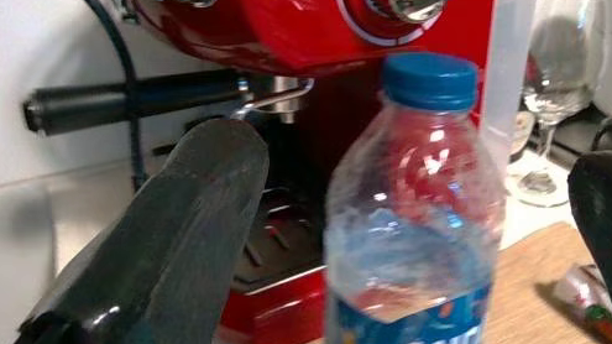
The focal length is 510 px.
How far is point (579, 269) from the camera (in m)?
0.35
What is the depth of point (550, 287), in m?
0.36
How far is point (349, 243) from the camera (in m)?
0.17
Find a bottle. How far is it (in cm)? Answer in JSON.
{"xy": [413, 232], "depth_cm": 15.9}
